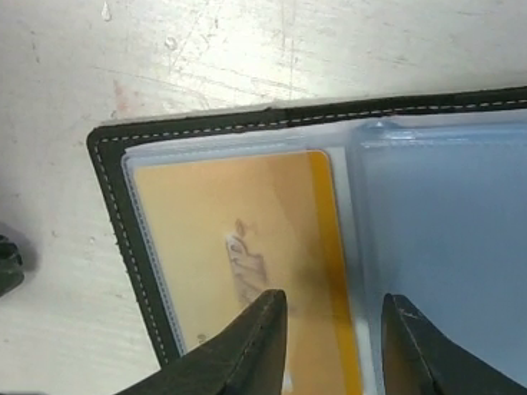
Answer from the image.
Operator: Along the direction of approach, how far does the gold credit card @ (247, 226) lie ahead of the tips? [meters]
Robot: 0.022 meters
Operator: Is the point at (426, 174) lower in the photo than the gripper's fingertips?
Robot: no
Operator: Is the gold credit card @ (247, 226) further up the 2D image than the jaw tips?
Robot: yes
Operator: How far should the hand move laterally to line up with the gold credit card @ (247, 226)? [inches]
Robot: 1.0 inches left
